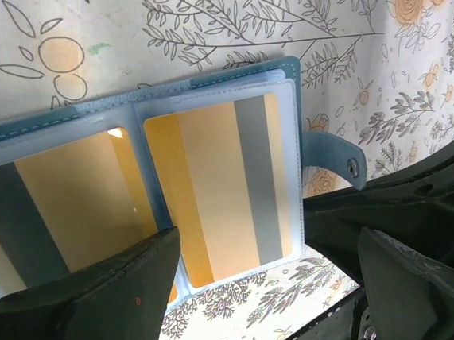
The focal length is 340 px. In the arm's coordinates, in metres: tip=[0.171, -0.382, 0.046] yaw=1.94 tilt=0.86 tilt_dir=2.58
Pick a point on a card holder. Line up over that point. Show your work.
Card holder: at (57, 195)
Spot straight below the gripper: (244, 222)
Error right in the picture: about -0.070 m
Error up in the picture: about 0.032 m
Picture right, in the arm's axes = (cos(yaw), sin(yaw)) = (cos(1.94), sin(1.94)) = (-0.361, 0.933)
Picture up, in the arm's axes = (-sin(yaw), cos(yaw)) = (-0.933, -0.361)
Move = error right * picture right + error up * picture up = -0.070 * (-0.361, 0.933) + 0.032 * (-0.933, -0.361) = (-0.005, -0.077) m
Target = tip + move = (0.171, -0.382) + (-0.005, -0.077) = (0.166, -0.459) m
Distance to move = sqrt((-0.005)^2 + (-0.077)^2) = 0.077 m
Lined up already (within 0.02 m)? 0.077 >= 0.02, so no
